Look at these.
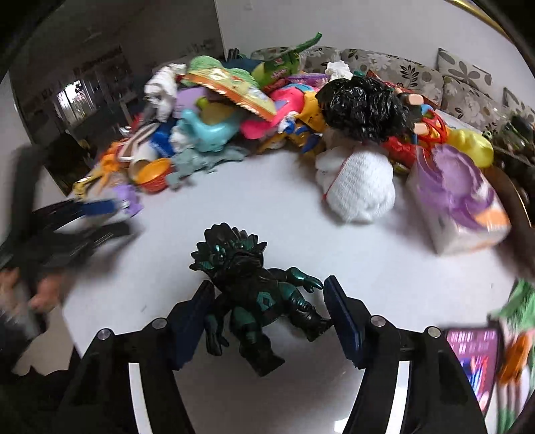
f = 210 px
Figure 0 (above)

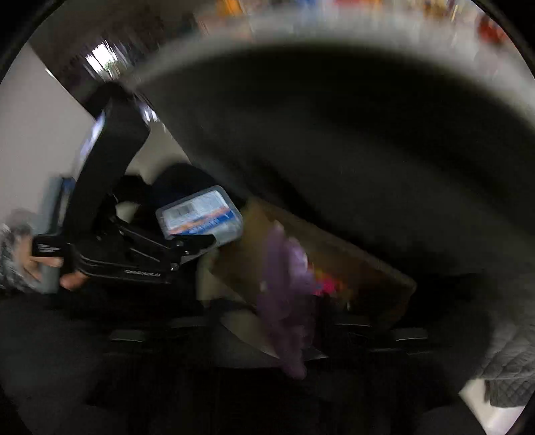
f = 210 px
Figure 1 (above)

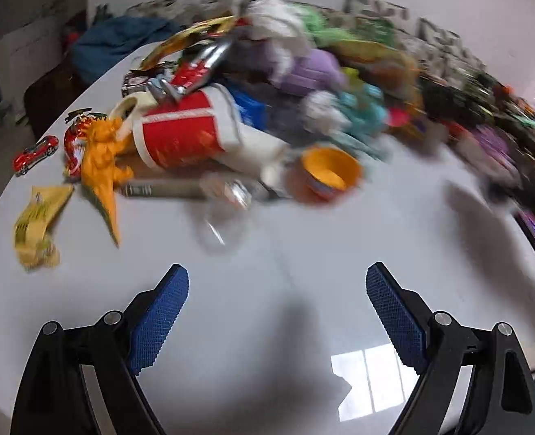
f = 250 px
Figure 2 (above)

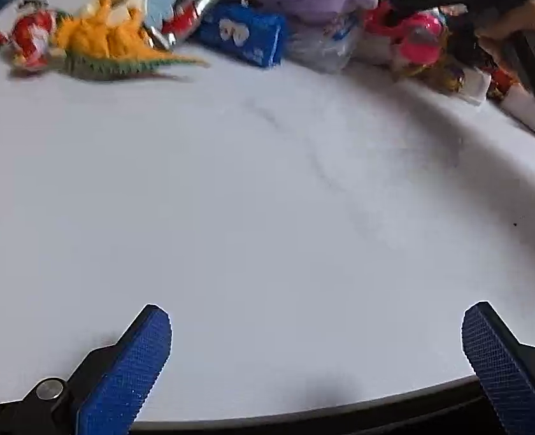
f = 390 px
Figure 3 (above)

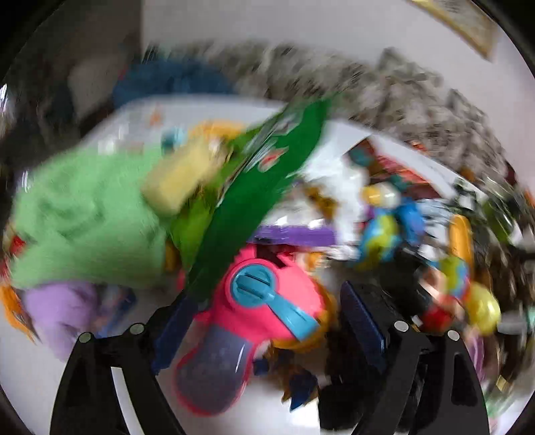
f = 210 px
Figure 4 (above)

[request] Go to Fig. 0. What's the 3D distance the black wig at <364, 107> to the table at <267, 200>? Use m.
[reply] 0.118
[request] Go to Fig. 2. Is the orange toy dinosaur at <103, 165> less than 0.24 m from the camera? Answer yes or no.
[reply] Yes.
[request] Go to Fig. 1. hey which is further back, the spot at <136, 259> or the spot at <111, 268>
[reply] spot at <136, 259>
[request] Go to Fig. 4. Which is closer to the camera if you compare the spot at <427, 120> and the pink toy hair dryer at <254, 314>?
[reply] pink toy hair dryer at <254, 314>
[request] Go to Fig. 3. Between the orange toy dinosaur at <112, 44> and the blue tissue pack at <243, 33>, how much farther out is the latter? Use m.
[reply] 0.068
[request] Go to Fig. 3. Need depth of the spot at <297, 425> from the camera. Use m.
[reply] 0.131
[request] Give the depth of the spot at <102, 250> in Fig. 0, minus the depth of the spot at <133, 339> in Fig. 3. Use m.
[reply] 0.084
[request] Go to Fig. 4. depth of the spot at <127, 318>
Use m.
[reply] 0.123
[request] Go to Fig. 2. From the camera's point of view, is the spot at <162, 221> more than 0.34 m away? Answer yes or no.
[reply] No.
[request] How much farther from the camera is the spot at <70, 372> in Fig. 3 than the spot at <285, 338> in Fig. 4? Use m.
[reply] 0.030
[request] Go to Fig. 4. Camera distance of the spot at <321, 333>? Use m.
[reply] 0.096
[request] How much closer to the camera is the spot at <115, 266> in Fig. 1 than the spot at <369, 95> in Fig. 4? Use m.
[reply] 0.967
